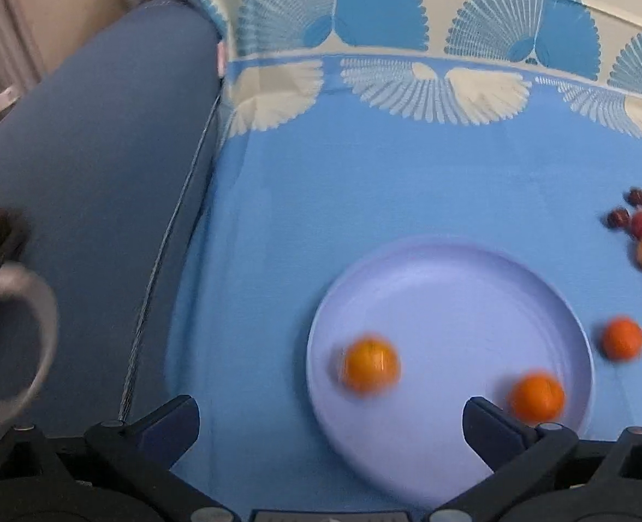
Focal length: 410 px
Q: Depth to the surface at (441, 199), please. Roughly is fine.
A: Estimated at 38 centimeters.
Q: Depth to the surface at (75, 185), please. Roughly is fine.
A: Estimated at 22 centimeters.
Q: Depth to the surface at (438, 393), please. Roughly is fine.
A: Estimated at 25 centimeters.
Q: Depth to the surface at (375, 316), please. Roughly is fine.
A: Estimated at 29 centimeters.
Q: Depth to the surface at (319, 292), please. Roughly is fine.
A: Estimated at 31 centimeters.
Q: Depth to the surface at (381, 106), please. Roughly is fine.
A: Estimated at 49 centimeters.
